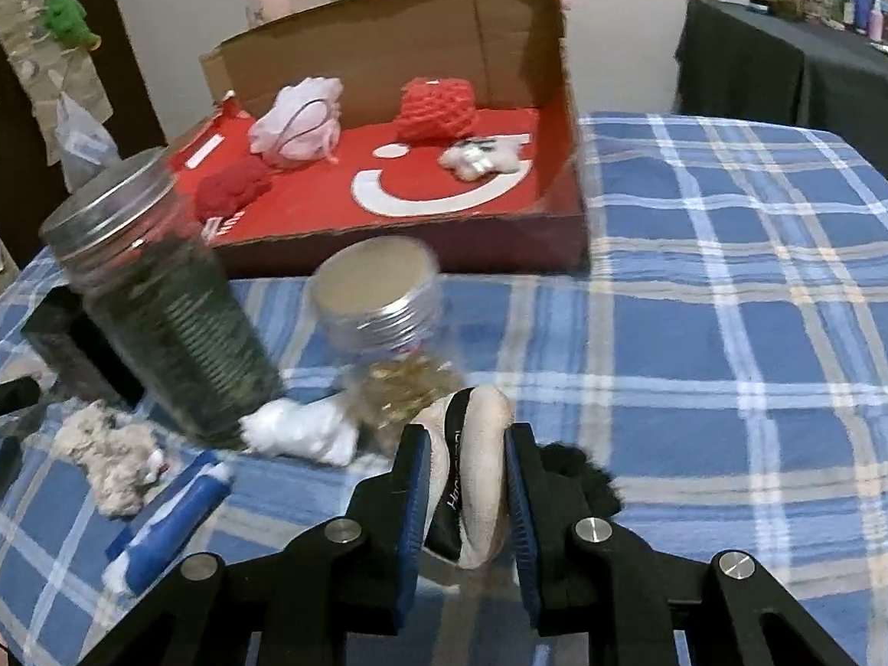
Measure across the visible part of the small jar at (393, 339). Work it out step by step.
Actual size ≈ 3.6 cm
Edge pixels: (341, 360), (449, 318)
Apparent size = √((449 - 341)² + (360 - 318)²) = 116 px
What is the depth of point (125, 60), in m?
1.211
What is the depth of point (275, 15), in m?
1.076
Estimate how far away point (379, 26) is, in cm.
38.4
